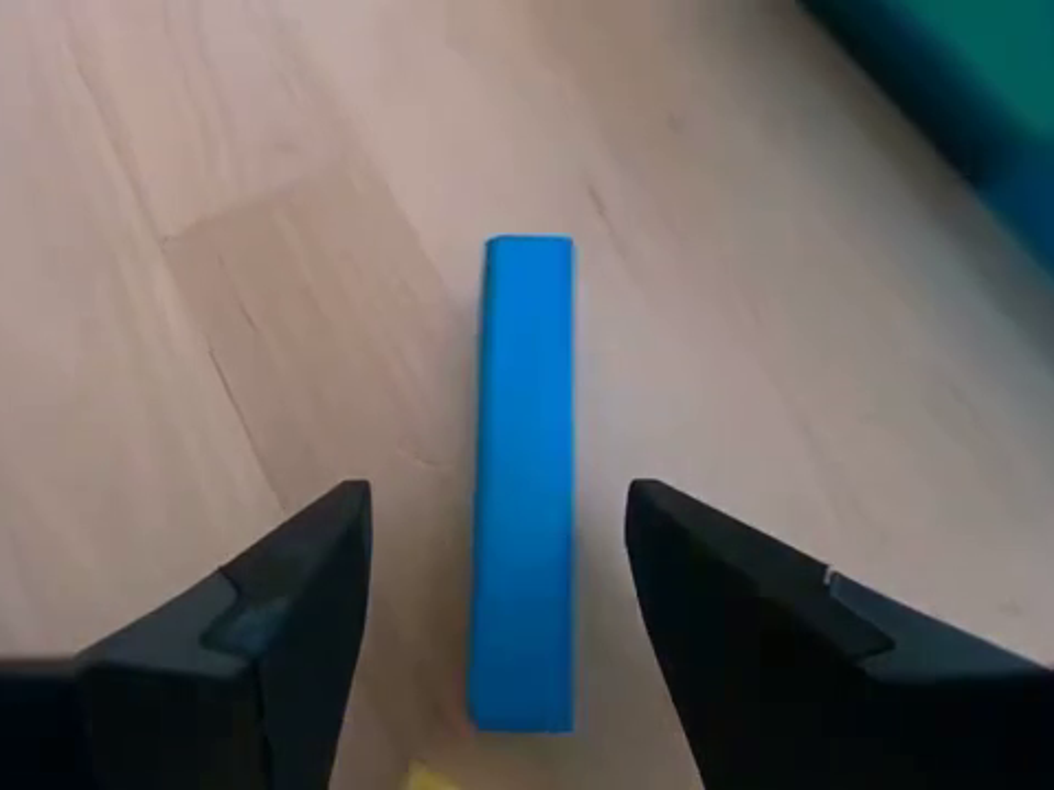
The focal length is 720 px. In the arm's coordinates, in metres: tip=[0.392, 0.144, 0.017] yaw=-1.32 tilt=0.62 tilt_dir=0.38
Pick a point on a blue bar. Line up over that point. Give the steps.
Blue bar: at (525, 505)
Spot straight below the gripper: (512, 517)
Offset right in the picture ≈ 0.001 m
Offset up in the picture ≈ 0.001 m
Picture right, in the arm's axes = (cos(yaw), sin(yaw)) = (cos(-1.32), sin(-1.32)) = (0.248, -0.969)
Picture up, in the arm's axes = (-sin(yaw), cos(yaw)) = (0.969, 0.248)
Move = offset right × picture right + offset up × picture up = 0.001 × (0.248, -0.969) + 0.001 × (0.969, 0.248) = (0.001, -0.001) m
Goal = tip + move = (0.392, 0.144) + (0.001, -0.001) = (0.393, 0.143) m
Distance to move = √(0.001² + (-0.001)²) = 0.001 m
Lined up before moving (within 0.02 m)? 0.001 < 0.02, so yes
